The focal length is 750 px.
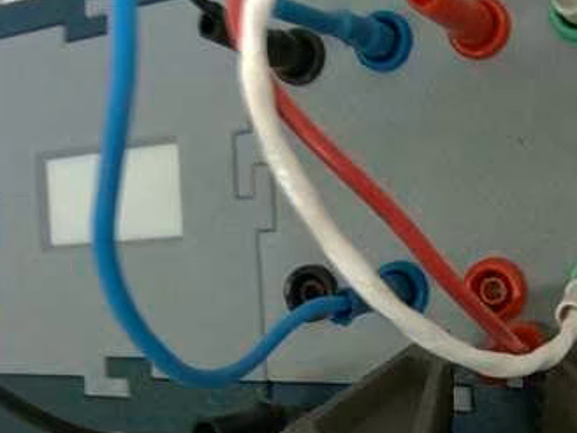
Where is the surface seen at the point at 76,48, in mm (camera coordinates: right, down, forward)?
(-56, -46, 222)

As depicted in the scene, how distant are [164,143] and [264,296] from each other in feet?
0.163

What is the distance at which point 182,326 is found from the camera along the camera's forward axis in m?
0.202

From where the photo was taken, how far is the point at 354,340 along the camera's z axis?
0.173 meters

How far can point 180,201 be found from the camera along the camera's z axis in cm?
20.2

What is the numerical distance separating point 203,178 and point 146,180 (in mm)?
19

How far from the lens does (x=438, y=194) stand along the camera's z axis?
0.526ft

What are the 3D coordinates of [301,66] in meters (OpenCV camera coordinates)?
(0.004, -0.035, 0.175)

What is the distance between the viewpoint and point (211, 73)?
196mm

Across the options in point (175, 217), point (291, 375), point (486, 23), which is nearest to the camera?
point (486, 23)

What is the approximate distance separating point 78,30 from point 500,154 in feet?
0.418

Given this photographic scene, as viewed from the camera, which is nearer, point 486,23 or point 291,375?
point 486,23

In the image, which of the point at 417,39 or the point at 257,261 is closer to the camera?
the point at 417,39

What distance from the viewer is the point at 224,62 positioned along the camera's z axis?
0.635 feet

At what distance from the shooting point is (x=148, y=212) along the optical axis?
208 millimetres

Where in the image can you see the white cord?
(310, 194)

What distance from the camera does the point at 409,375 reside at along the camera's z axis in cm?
10.8

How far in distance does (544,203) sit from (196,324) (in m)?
0.096
